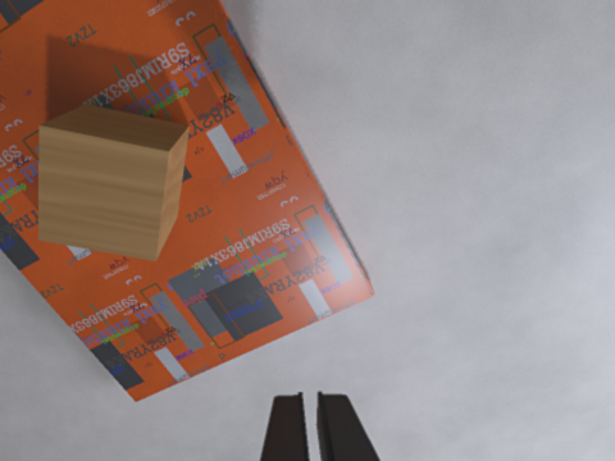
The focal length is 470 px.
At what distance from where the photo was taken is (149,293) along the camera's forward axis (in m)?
0.228

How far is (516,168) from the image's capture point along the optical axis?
0.226m

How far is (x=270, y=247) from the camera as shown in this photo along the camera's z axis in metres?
0.222

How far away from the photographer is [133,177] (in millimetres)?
159

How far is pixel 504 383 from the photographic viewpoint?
0.282m

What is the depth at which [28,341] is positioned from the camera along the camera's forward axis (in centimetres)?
24.8

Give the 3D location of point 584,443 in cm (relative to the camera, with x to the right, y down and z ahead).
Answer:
(17.5, 13.5, 30.6)

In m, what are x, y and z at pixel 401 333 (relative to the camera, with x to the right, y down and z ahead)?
(0.052, 0.057, 0.262)

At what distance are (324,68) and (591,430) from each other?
27.7 cm

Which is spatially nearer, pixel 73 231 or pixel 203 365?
pixel 73 231

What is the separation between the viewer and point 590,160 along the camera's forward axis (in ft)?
0.745

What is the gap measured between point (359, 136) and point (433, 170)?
0.131 ft

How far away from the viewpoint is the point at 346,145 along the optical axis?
216mm

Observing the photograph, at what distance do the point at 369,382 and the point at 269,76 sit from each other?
18.0 cm

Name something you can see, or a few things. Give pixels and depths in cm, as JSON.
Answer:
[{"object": "book", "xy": [144, 60], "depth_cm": 18.3}, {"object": "block", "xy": [110, 181], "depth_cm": 15.9}]

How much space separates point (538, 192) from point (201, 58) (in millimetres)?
169

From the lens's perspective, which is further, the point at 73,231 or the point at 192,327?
the point at 192,327
